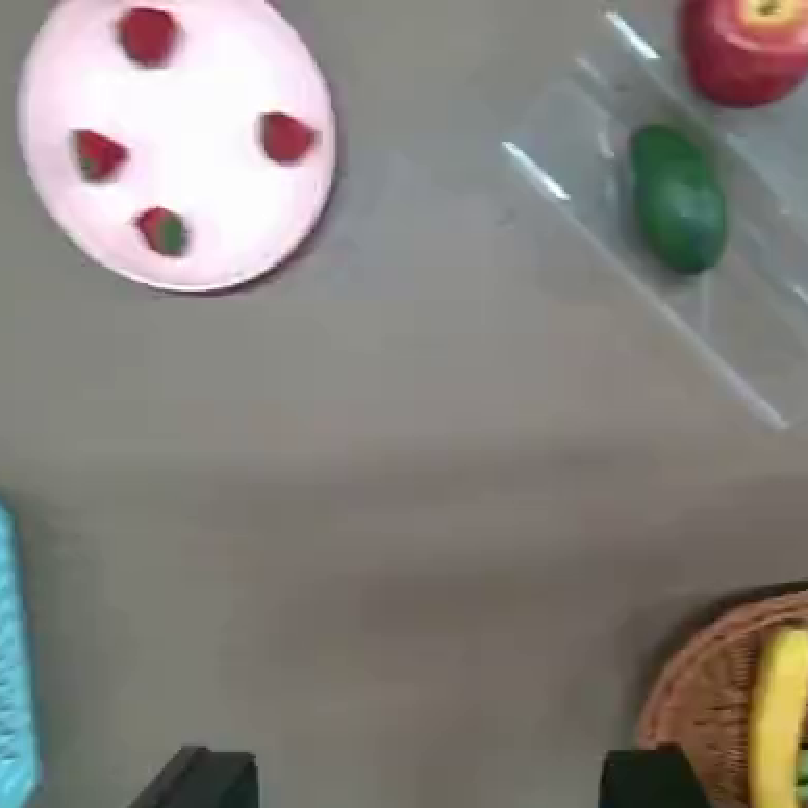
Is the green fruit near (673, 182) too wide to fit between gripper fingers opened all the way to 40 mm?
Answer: Yes
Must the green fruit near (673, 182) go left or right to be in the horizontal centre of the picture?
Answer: Left
